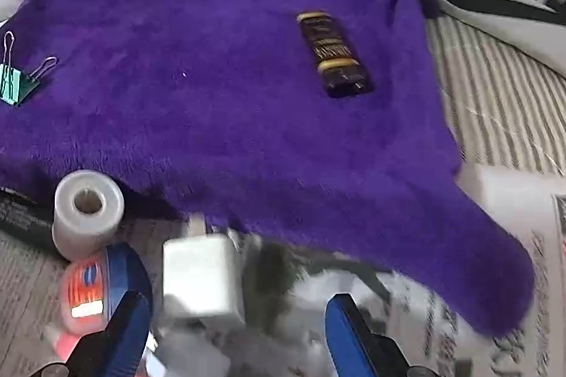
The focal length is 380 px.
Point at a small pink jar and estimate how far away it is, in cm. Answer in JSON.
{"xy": [89, 289], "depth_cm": 13.5}
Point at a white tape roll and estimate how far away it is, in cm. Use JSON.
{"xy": [86, 213], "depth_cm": 14.6}
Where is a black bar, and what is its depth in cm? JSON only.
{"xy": [16, 213], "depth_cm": 17.5}
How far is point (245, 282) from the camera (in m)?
0.15
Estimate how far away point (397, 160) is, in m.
0.14
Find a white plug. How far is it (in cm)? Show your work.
Position in the image: (200, 280)
Edge pixels: (162, 282), (242, 280)
Span in the image = √((242 − 162)² + (282 − 280)²) = 80 px
True span ≈ 2.8 cm
Depth = focal length × true span / span in the image = 380 × 2.8 / 80 = 13.3 cm
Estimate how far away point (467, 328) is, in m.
0.12
